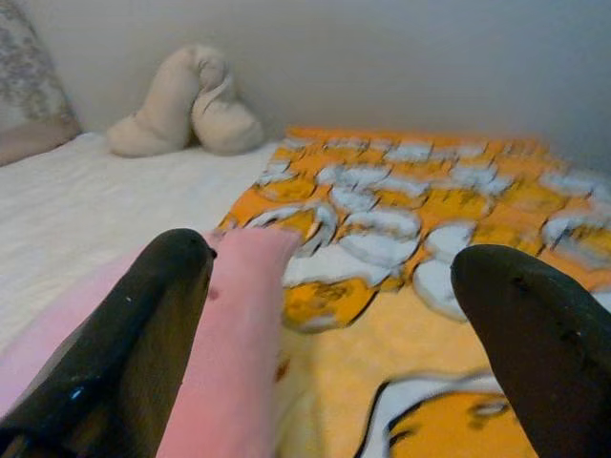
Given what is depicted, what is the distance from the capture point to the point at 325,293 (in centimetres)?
53.1

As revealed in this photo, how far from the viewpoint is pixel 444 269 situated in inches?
22.84

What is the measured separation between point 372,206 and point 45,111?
1.160m

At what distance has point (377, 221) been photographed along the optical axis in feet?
2.380

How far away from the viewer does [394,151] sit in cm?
112.6

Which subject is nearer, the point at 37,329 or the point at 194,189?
the point at 37,329

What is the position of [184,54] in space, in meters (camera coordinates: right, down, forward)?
(-0.346, -0.498, 1.122)

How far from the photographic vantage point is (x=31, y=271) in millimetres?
606

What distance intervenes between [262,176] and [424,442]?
728mm

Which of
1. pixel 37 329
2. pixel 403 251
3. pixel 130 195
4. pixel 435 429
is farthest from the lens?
pixel 130 195

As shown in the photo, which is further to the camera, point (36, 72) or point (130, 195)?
point (36, 72)

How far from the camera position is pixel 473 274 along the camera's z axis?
9.6 cm

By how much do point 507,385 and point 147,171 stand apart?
107.5 cm

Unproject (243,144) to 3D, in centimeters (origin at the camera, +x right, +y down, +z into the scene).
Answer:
(-18.1, -24.6, 115.6)

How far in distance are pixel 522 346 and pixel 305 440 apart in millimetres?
287

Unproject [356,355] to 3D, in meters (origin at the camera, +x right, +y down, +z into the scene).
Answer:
(0.056, 0.139, 0.428)

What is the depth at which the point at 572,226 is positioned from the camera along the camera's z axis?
69.4 cm

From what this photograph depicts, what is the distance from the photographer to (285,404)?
0.343 meters

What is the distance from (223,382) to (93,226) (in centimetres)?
64.1

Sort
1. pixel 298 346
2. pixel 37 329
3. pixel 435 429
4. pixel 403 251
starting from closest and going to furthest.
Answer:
pixel 37 329 < pixel 435 429 < pixel 298 346 < pixel 403 251

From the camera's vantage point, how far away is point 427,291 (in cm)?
53.2

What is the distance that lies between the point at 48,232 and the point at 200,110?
1.893ft

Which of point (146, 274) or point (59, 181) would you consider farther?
point (59, 181)
